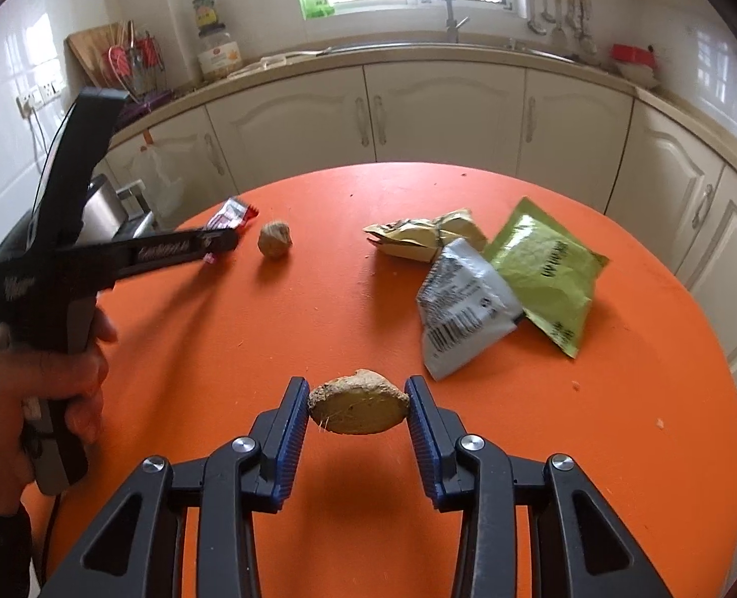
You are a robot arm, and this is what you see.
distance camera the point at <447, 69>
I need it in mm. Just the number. 580
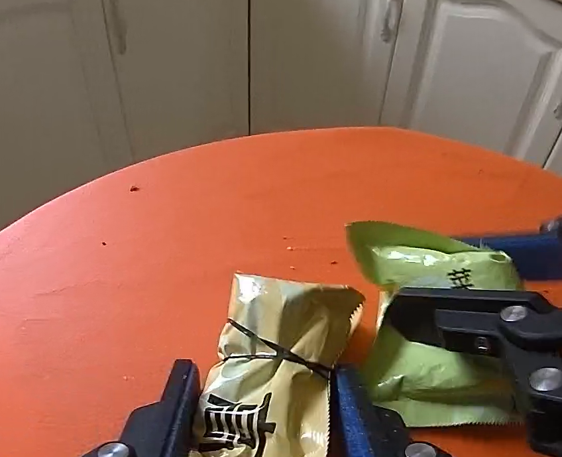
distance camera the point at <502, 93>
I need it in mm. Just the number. 799
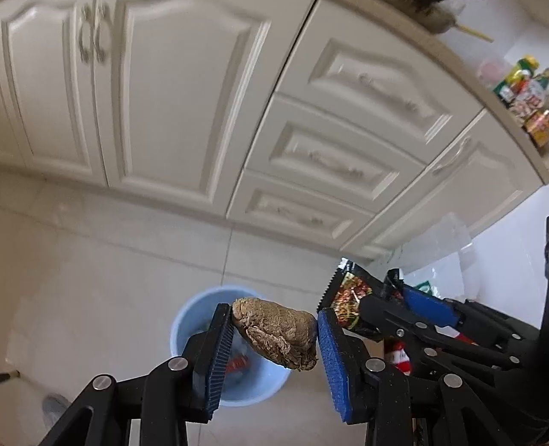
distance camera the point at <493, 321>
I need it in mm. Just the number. 113
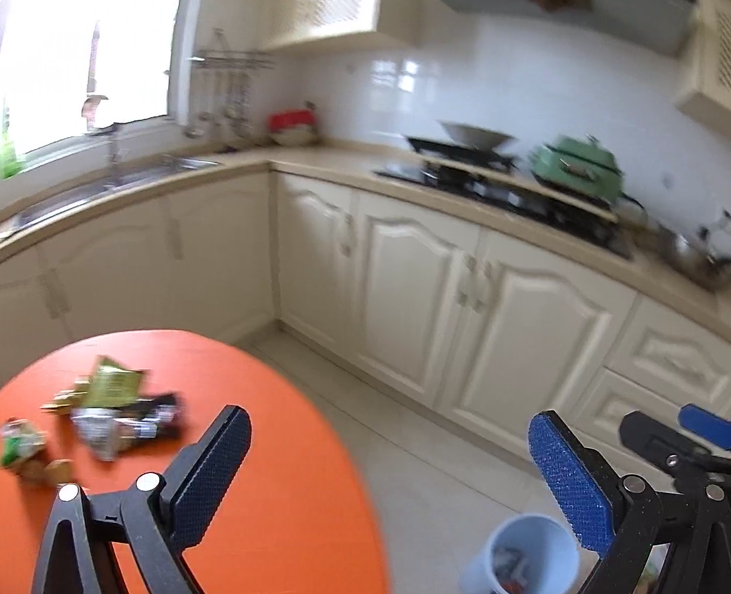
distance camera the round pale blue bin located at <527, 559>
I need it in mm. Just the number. 644
